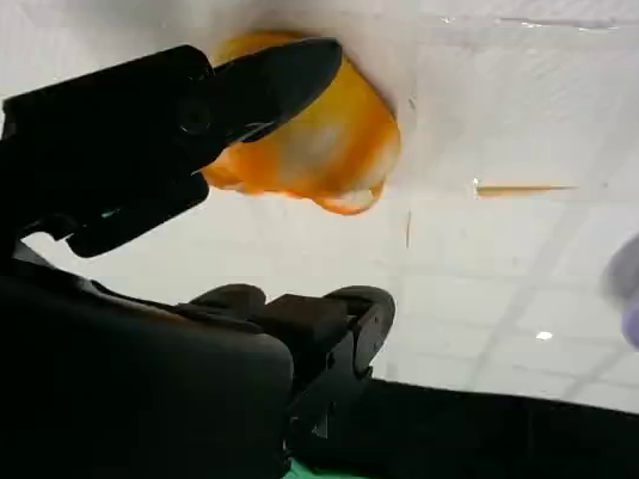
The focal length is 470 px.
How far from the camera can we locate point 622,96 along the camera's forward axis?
0.579ft

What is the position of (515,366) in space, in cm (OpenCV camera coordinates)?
(17.2, 11.2, 41.5)

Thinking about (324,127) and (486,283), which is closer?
(324,127)

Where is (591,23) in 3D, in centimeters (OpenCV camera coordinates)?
(9.0, -7.1, 15.6)

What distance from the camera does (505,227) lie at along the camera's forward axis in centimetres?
25.8

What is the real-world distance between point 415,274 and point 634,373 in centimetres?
21.6

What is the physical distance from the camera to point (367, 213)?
0.271 meters

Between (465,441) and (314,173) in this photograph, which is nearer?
(314,173)

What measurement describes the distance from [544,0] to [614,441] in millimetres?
779

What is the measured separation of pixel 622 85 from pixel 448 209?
0.100 m

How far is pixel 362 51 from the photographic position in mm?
183

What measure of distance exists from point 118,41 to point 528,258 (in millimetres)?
244

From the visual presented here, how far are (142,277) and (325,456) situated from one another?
52.2cm

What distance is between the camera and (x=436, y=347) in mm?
415

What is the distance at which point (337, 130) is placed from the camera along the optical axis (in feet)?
0.601

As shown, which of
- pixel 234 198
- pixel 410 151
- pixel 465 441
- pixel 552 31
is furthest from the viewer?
pixel 465 441

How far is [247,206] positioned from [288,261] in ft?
0.209

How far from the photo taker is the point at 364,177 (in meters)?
0.200

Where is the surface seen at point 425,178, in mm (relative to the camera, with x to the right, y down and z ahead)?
(53, -31, 237)

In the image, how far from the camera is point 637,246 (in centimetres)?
24.8

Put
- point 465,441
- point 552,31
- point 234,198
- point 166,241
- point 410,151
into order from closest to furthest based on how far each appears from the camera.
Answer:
point 552,31, point 410,151, point 234,198, point 166,241, point 465,441

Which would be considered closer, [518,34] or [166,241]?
[518,34]

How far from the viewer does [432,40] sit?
0.173 m
